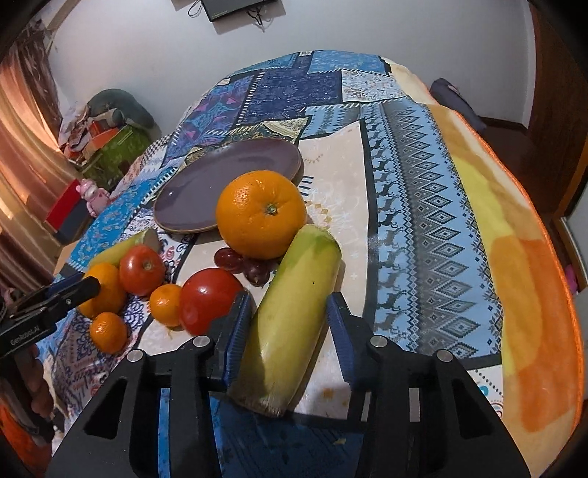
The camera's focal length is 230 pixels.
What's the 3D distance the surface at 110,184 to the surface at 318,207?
170.9 cm

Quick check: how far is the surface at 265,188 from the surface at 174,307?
10.8 cm

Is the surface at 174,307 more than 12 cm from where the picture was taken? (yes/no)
yes

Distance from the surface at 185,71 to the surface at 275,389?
164.5 cm

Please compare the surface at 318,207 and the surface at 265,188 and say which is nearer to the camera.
the surface at 265,188

